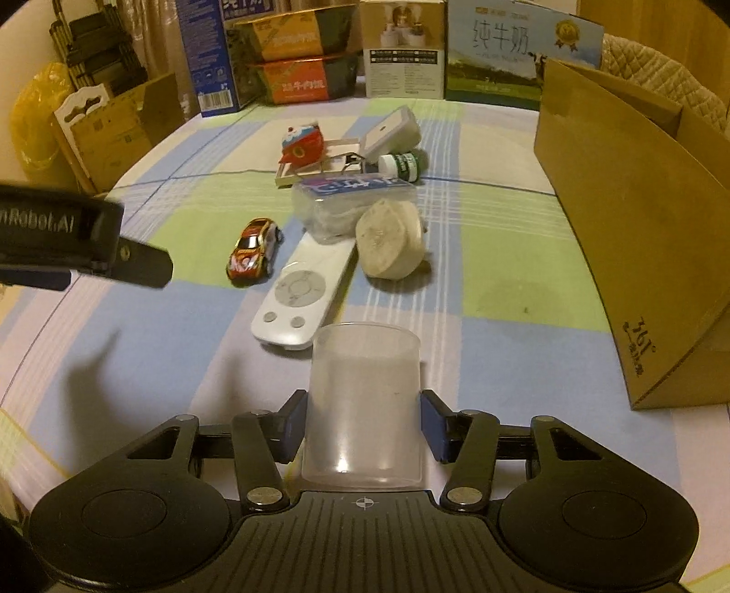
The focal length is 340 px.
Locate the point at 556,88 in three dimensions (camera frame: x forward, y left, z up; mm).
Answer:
(243, -192, 226)

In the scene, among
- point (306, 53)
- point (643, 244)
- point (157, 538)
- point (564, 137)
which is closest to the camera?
point (157, 538)

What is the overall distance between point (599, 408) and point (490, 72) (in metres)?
0.521

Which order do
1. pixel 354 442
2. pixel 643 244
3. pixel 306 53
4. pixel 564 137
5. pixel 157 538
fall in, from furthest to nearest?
1. pixel 306 53
2. pixel 564 137
3. pixel 643 244
4. pixel 354 442
5. pixel 157 538

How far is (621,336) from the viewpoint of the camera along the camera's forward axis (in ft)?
0.562

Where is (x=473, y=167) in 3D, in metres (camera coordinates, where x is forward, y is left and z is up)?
(0.324, -0.115, 0.157)

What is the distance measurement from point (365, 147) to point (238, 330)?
0.732ft

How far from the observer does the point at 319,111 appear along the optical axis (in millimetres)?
460

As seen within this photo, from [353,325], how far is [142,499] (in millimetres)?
106

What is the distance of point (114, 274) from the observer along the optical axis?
0.102 meters

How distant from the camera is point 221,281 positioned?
238 millimetres

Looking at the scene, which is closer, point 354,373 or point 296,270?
point 354,373

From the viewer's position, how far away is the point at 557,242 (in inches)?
9.71

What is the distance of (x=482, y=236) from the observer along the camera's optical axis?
254 mm

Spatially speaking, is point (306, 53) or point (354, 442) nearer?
point (354, 442)

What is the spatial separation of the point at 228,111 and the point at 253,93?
6.9 cm

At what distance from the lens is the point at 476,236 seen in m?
0.253

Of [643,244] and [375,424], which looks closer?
[375,424]

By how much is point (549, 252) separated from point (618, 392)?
125 mm

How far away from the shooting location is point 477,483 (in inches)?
2.40

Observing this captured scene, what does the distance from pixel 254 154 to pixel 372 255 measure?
10.73 inches

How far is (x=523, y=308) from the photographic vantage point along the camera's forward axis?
205 mm

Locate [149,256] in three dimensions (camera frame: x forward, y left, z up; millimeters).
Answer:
(119, 88, 25)
